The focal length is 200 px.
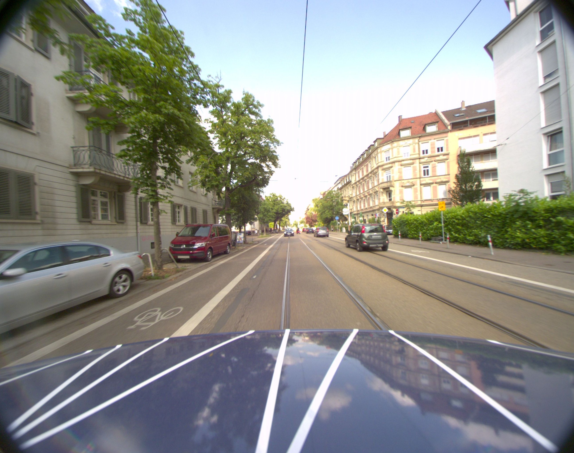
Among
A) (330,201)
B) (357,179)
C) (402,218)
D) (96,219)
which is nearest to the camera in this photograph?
(96,219)

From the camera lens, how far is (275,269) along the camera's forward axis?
27.0 feet

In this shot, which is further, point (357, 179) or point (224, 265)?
point (357, 179)

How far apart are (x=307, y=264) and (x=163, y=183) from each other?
680cm

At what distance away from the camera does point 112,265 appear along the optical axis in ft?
16.0

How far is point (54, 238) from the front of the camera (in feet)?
26.4

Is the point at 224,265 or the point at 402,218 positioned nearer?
the point at 224,265

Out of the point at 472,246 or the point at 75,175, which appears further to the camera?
the point at 472,246

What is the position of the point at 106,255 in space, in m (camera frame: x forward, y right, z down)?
(4.87, -4.39, 0.65)

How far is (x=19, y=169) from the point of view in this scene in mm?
7080

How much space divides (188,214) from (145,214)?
5363 millimetres

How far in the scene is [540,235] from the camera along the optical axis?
859 cm

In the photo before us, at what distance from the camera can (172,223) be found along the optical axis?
1556 cm

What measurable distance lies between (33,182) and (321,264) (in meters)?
11.5

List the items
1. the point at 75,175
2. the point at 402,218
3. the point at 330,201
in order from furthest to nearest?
the point at 330,201 > the point at 402,218 > the point at 75,175

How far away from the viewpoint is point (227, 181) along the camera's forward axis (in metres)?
15.6

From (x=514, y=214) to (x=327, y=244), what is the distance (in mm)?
11314

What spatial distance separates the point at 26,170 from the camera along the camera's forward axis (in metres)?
7.26

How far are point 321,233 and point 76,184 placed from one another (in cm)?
2270

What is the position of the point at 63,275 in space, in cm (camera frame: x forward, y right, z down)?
(381, -424, 88)

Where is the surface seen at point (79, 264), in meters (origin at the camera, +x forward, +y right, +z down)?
(4.76, -4.94, 0.85)

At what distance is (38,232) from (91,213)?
2718 mm

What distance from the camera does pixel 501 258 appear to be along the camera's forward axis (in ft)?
29.1
